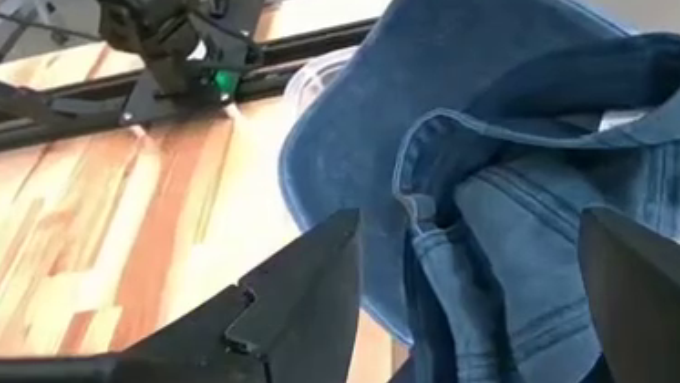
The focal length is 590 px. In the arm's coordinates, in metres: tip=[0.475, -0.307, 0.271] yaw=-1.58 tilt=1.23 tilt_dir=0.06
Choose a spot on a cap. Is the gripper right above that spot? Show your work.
Cap: at (489, 301)
Going straight down, the gripper lands: below the picture
Gap right in the picture ≈ -0.010 m
Gap up in the picture ≈ 0.068 m
Picture right, in the arm's axes = (cos(yaw), sin(yaw)) = (cos(-1.58), sin(-1.58)) = (-0.009, -1.000)
Picture up, in the arm's axes = (-sin(yaw), cos(yaw)) = (1.000, -0.009)
Move = gap right × picture right + gap up × picture up = -0.010 × (-0.009, -1.000) + 0.068 × (1.000, -0.009) = (0.068, 0.009) m
Goal = tip + move = (0.475, -0.307) + (0.068, 0.009) = (0.543, -0.298) m
Distance to move = √(0.068² + 0.009²) = 0.069 m
Lined up (within 0.02 m)? 0.069 ≥ 0.02, so no
